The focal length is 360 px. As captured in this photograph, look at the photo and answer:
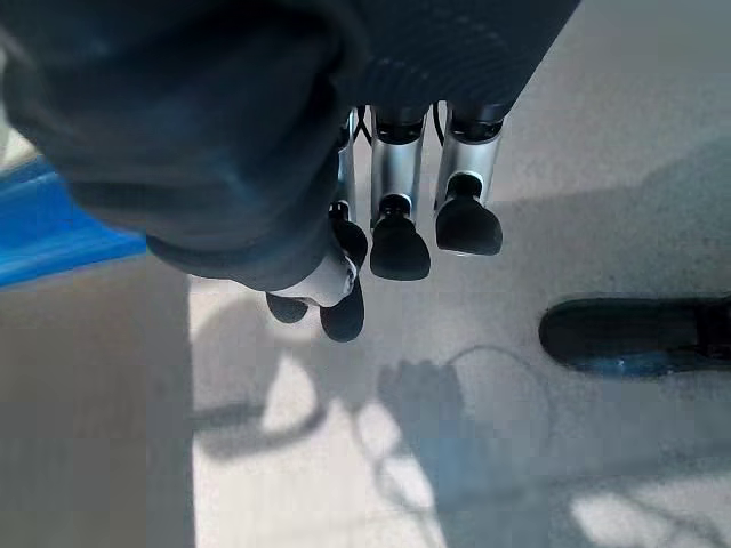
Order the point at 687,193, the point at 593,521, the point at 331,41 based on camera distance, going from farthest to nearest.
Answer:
1. the point at 687,193
2. the point at 593,521
3. the point at 331,41

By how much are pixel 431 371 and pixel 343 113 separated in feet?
1.211

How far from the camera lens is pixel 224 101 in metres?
0.051

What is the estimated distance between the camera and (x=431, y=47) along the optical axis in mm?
73

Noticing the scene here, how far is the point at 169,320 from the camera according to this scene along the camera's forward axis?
1.707 feet

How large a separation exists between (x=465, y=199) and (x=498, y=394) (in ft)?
1.032

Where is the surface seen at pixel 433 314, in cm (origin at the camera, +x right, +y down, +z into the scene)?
(9.9, 2.7, 42.3)

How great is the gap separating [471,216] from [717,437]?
1.301 feet

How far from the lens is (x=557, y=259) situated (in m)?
0.404

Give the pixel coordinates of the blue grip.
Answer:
(53, 228)

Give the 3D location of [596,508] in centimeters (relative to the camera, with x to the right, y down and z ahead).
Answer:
(23.4, 20.5, 34.1)

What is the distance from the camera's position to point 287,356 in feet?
1.507

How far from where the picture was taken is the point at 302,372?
450mm

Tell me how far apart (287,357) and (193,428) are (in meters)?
0.156

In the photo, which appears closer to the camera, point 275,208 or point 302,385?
point 275,208

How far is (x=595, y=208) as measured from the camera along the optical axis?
1.334 ft

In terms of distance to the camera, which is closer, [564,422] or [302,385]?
[564,422]

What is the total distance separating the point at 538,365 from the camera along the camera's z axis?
0.384 m
